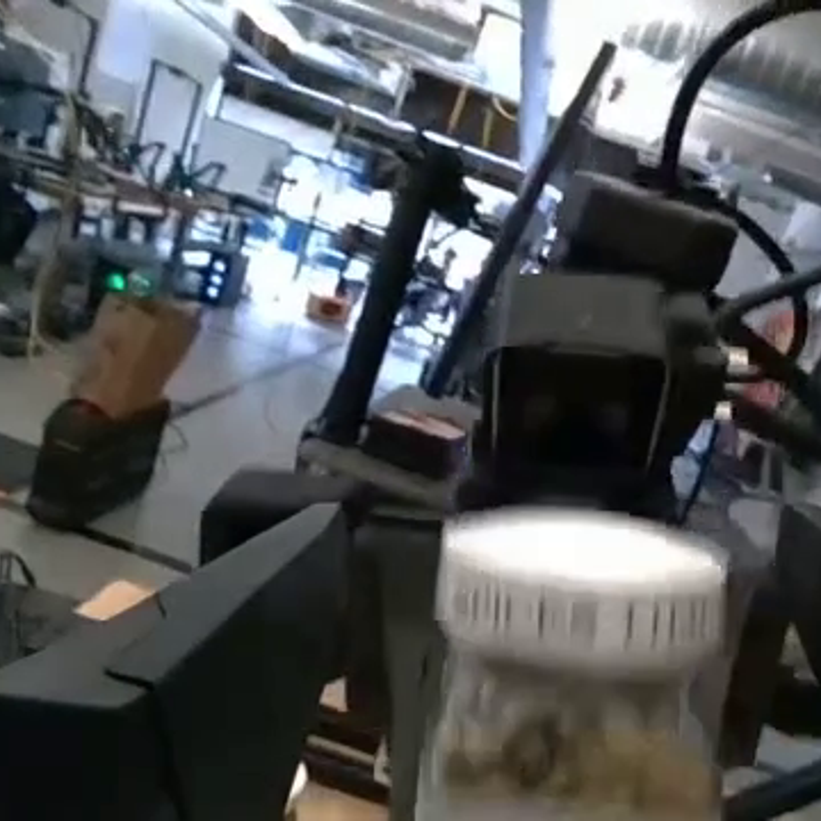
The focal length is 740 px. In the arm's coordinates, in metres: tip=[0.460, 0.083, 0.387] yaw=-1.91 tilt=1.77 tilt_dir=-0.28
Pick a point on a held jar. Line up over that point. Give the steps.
Held jar: pixel (578, 662)
Where the gripper would land: (557, 547)
Error right in the picture ≈ 0.004 m
Error up in the picture ≈ -0.015 m
Picture right, in the arm's axes = (cos(yaw), sin(yaw)) = (cos(-1.91), sin(-1.91)) = (-0.333, -0.943)
Picture up, in the arm's axes = (-sin(yaw), cos(yaw)) = (0.943, -0.333)
Move = error right × picture right + error up × picture up = 0.004 × (-0.333, -0.943) + (-0.015) × (0.943, -0.333) = (-0.015, 0.001) m
New position = tip + move = (0.460, 0.083) + (-0.015, 0.001) = (0.445, 0.084) m
Distance to move = √((-0.015)² + 0.001²) = 0.015 m
Lined up before the move (within 0.02 m)? 0.015 < 0.02, so yes
